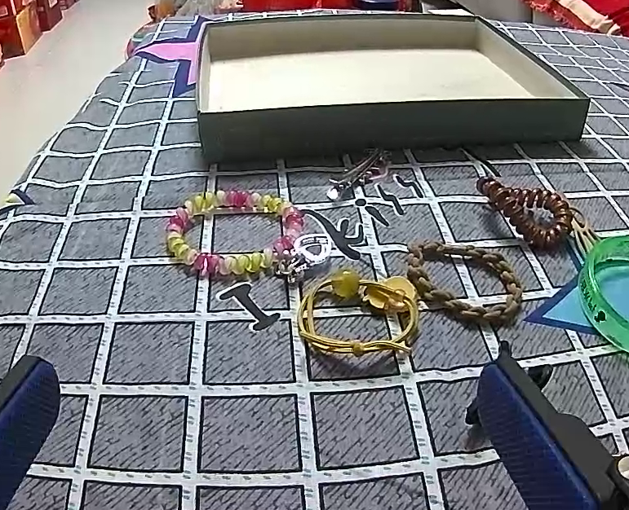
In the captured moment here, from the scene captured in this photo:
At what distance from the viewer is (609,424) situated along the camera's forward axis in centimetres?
17.9

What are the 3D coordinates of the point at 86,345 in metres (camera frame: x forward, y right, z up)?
(0.208, -0.102, -0.042)

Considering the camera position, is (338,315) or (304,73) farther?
(304,73)

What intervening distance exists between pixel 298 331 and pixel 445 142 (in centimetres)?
18.9

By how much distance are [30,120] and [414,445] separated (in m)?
1.851

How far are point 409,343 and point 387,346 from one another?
0.054ft

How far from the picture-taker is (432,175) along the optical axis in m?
0.310

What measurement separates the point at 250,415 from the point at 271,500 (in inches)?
1.46

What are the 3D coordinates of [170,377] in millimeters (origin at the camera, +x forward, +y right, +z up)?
(198, -58, -51)

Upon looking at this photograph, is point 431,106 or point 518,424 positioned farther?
point 431,106

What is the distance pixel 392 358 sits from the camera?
8.24 inches

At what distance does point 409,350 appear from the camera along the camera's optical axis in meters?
0.208

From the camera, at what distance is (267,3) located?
2.770 feet

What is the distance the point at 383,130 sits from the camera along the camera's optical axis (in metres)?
0.321

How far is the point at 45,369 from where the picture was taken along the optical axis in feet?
0.321

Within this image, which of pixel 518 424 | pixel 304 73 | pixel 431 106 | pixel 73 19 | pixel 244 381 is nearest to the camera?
pixel 518 424

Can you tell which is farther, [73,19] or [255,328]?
[73,19]

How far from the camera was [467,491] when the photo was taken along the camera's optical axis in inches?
6.42

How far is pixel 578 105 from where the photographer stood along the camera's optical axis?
12.99 inches

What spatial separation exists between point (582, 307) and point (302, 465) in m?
0.157

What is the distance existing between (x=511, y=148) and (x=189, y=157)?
8.91 inches

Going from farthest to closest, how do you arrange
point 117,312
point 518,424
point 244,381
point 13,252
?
point 13,252 → point 117,312 → point 244,381 → point 518,424

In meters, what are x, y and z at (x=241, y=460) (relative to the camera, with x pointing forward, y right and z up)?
(0.173, -0.025, -0.076)
